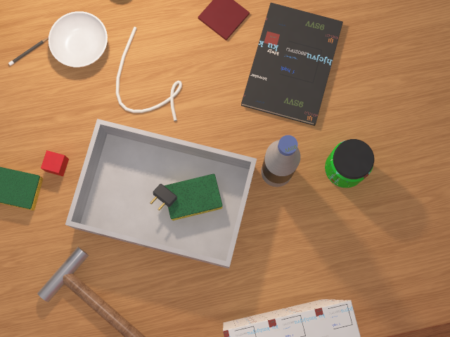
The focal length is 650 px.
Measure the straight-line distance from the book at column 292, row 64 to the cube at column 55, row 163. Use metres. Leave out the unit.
0.49

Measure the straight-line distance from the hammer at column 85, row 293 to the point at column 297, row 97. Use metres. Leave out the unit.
0.54

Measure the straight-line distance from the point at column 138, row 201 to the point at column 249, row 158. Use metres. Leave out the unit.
0.23

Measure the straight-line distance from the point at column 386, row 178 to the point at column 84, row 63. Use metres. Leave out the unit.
0.62

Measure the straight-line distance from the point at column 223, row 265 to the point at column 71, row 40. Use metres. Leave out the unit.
0.54

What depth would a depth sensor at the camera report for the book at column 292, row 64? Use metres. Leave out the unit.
1.28

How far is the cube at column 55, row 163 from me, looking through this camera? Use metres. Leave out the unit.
1.22

